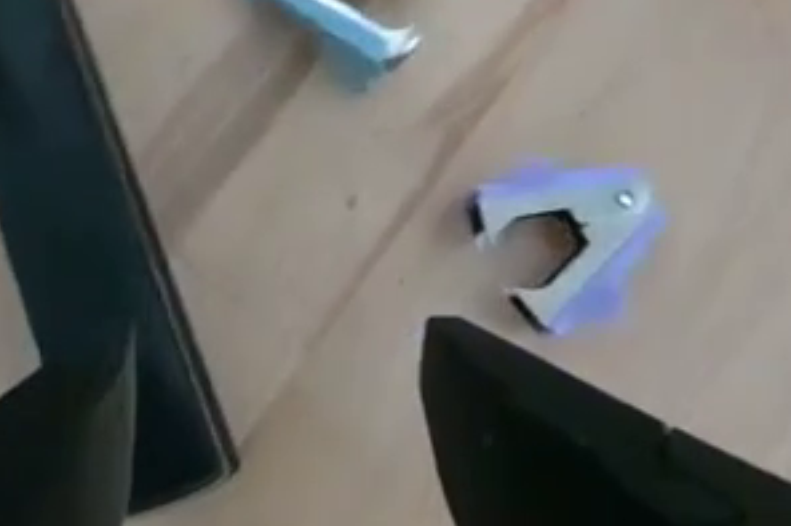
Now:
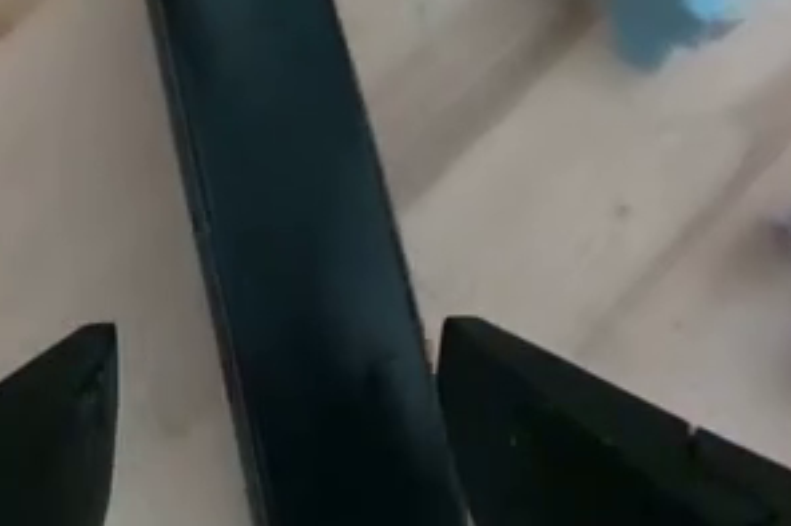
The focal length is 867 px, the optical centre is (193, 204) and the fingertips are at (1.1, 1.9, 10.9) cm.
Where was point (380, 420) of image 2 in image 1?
[154, 388]
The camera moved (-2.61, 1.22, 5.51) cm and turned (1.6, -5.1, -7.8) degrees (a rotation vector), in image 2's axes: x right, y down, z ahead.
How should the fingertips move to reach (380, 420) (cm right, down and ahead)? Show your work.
In image 1: (154, 388)
Lens distortion: small
With the camera's turn undone = (154, 388) rotated by (-1.6, 5.1, 7.8) degrees = (205, 411)
Disparity in x = 205 − 380 = -175 px
Pixels from centre = 205 − 193 = 12 px
Depth = (focal length × move right − pixels from centre × move ahead) / disparity = (867 × (-2.61) − 12 × 5.51) / (-175) = (-2262.87 − 66.12) / (-175) = -2328.99 / (-175) = 13.3 cm
Right of the camera = (x − centre x) × depth / focal length = (380 − 193) × 13.3 / 867 = 2.9 cm
Down from the camera = (y − centre y) × depth / focal length = (420 − 204) × 13.3 / 867 = 3.3 cm
Offset = (right, down, depth) − fingertips = (2.9, 3.3, 13.3) − (1.1, 1.9, 10.9) = (1.8, 1.4, 2.4) cm
Would closing now pinch that exact spot? no
